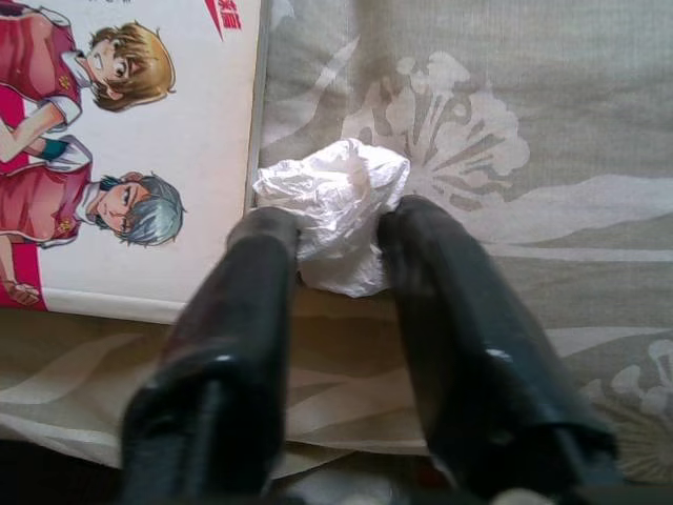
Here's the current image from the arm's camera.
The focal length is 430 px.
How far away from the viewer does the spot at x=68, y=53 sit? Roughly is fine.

4 inches.

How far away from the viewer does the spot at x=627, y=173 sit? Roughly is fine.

4 inches.

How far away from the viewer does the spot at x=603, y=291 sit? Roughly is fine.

4 inches.

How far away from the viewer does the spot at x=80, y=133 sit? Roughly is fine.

4 inches.

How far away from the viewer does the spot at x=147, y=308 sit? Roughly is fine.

4 inches.

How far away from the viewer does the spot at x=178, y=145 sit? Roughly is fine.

4 inches.

